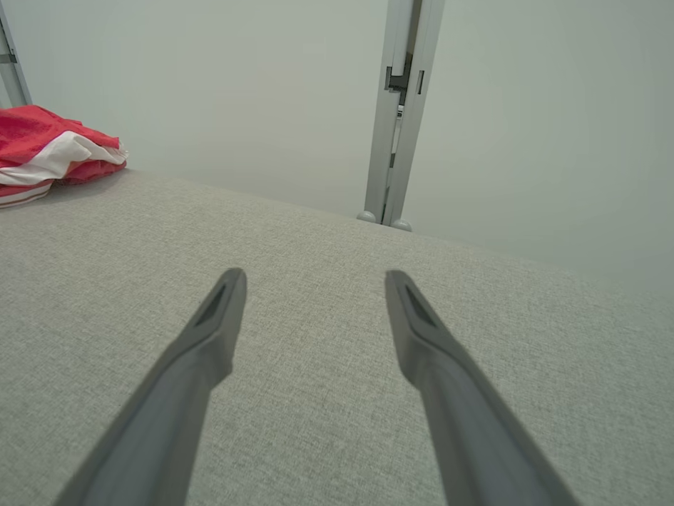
Estimate the distance between the camera and the garment at (x=3, y=155).
Options: 337 mm | 656 mm
337 mm
How far is the point at (x=573, y=93) located from the garment at (x=3, y=155)?
Options: 1279 mm | 721 mm | 406 mm | 2270 mm
721 mm
What's the distance to the point at (x=385, y=236) from the camera position?
Options: 385 mm | 644 mm
385 mm
closer to camera: the point at (x=181, y=126) or the point at (x=530, y=59)?
Options: the point at (x=181, y=126) | the point at (x=530, y=59)
the point at (x=530, y=59)
